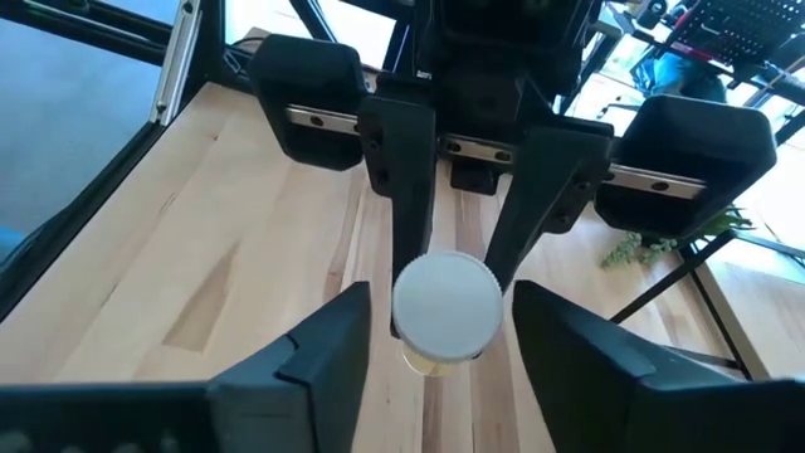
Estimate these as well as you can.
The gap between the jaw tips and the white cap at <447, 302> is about 1.2 centimeters.
